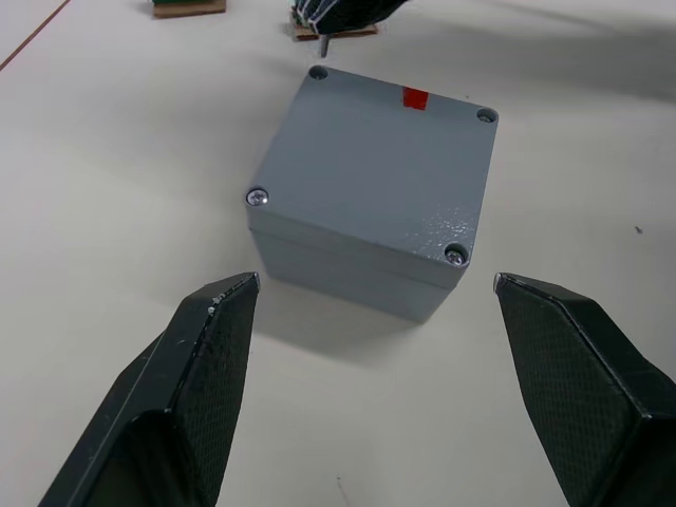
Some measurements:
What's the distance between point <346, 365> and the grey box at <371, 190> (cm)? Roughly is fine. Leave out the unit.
7
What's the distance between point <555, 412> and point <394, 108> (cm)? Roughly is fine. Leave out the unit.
12
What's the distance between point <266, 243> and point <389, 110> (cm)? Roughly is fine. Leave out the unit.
7
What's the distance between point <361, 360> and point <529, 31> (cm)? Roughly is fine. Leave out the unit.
26
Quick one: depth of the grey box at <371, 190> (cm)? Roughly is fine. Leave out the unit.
14
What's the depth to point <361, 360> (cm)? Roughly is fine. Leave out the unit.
17
